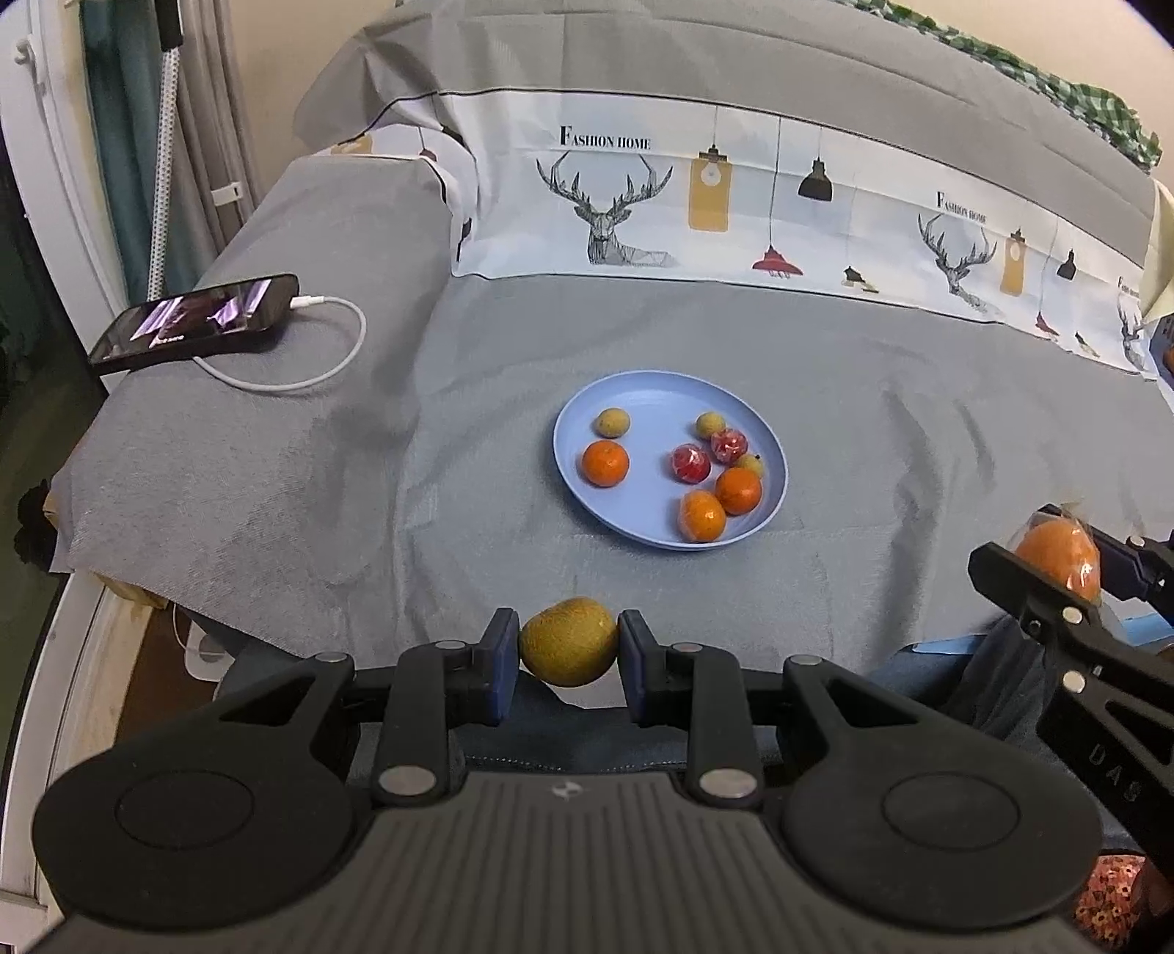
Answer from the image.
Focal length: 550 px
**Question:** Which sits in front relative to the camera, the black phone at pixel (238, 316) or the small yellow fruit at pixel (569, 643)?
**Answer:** The small yellow fruit is nearer the lens.

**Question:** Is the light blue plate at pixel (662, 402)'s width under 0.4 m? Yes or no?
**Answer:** yes

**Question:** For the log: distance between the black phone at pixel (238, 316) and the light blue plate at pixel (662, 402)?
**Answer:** The distance is about 0.365 m.

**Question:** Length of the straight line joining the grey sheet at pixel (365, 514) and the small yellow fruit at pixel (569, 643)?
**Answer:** Roughly 0.246 m in a straight line.

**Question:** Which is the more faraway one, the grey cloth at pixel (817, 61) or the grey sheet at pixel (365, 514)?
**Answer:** The grey cloth is more distant.

